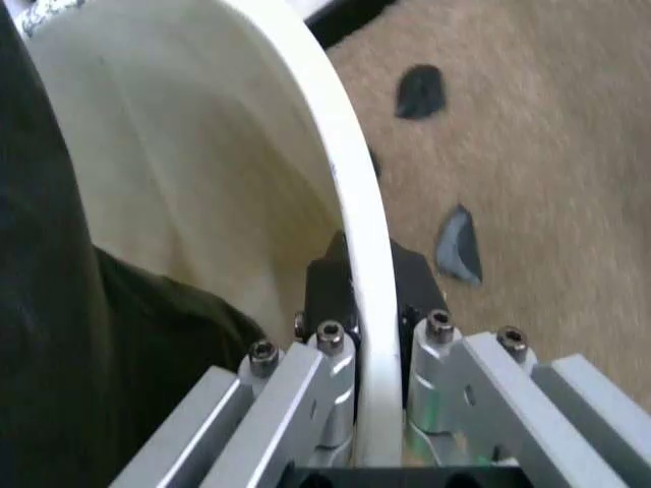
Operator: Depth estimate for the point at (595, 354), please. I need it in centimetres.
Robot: 30.1 cm
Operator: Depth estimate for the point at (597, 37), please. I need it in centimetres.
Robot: 36.5 cm
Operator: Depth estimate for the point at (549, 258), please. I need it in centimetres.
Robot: 33.3 cm
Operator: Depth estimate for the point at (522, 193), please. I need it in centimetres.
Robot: 35.6 cm
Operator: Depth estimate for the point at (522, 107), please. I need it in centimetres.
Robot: 37.7 cm
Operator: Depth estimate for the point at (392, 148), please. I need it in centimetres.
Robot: 42.0 cm
